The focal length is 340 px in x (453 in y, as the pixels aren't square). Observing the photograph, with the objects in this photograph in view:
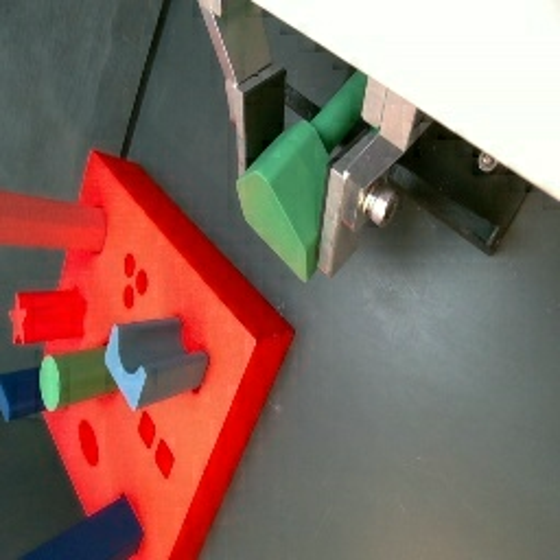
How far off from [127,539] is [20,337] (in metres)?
0.157

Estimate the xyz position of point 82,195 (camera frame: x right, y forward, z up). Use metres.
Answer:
(-0.186, 0.331, 0.063)

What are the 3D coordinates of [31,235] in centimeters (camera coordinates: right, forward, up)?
(-18.5, 26.0, 2.7)

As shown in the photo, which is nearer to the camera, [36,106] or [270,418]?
[270,418]

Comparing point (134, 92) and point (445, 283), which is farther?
point (134, 92)

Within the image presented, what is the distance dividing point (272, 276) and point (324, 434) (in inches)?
3.77

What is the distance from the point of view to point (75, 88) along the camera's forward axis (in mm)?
337

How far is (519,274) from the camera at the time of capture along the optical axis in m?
0.182

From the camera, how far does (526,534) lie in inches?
7.11

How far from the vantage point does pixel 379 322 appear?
223mm

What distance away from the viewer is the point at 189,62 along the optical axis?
31.8cm

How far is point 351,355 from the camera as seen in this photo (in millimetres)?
233

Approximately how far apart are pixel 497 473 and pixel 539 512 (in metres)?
0.021

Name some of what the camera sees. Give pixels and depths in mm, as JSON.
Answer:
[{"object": "peg", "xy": [298, 184], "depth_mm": 130}, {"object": "board", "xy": [169, 296], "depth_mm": 260}]

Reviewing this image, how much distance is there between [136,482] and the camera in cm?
28.4

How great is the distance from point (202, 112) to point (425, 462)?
27.2 centimetres

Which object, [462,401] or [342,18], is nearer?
[342,18]

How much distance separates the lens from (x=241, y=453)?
11.20 inches
